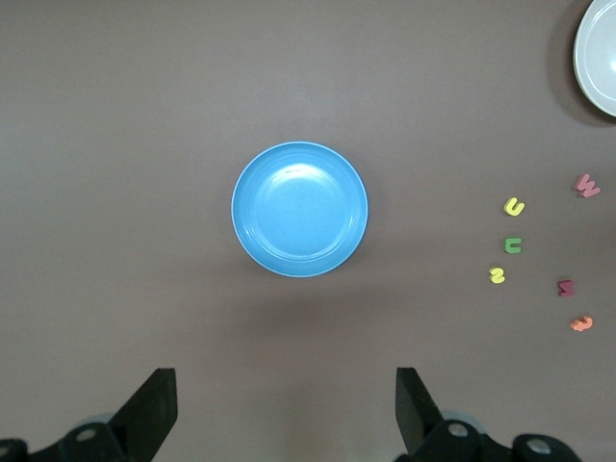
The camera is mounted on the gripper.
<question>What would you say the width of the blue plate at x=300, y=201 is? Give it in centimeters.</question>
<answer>19.6 cm</answer>
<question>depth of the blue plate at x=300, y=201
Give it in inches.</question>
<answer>22.0 in</answer>
